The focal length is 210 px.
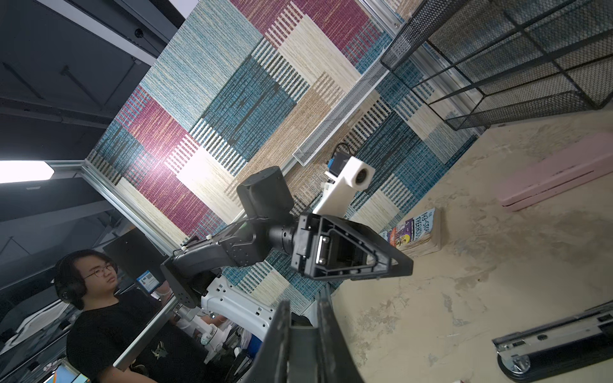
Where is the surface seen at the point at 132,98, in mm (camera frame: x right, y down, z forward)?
(-581, -289, 732)

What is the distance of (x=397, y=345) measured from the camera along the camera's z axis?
0.410 m

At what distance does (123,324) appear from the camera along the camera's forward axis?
901mm

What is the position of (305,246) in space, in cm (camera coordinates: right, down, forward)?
(0.3, 5.9, 23.9)

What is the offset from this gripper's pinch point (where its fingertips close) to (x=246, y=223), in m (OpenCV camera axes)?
(-0.088, 0.001, 0.244)

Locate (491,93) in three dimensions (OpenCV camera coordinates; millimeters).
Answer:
(524, -249, 598)

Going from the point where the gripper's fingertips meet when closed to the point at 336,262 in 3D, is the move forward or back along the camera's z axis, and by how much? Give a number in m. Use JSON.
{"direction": "forward", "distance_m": 0.141}

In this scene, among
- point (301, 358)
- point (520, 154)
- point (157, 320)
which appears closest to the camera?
point (301, 358)

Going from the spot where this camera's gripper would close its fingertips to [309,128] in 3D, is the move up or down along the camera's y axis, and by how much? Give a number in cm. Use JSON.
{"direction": "up", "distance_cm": 24.4}

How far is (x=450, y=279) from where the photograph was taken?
1.366ft

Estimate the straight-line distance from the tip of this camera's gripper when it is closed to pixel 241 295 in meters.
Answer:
0.459

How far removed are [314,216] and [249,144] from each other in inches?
22.27

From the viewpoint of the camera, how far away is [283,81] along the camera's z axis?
28.47 inches

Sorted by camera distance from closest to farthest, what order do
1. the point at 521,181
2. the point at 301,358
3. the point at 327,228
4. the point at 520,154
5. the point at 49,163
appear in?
the point at 301,358
the point at 327,228
the point at 521,181
the point at 520,154
the point at 49,163

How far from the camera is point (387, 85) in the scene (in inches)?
28.46

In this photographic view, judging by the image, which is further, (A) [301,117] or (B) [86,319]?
(B) [86,319]

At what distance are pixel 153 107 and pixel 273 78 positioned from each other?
16.56 inches

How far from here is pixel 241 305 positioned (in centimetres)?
47.6

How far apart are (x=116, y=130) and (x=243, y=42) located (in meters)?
0.522

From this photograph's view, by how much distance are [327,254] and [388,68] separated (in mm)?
585

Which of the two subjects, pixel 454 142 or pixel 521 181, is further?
pixel 454 142

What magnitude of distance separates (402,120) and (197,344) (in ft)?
4.778

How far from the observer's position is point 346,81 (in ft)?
2.370

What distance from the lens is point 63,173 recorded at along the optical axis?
71.5 centimetres

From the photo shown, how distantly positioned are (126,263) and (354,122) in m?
0.952

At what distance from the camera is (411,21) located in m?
0.429

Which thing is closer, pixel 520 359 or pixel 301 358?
pixel 301 358
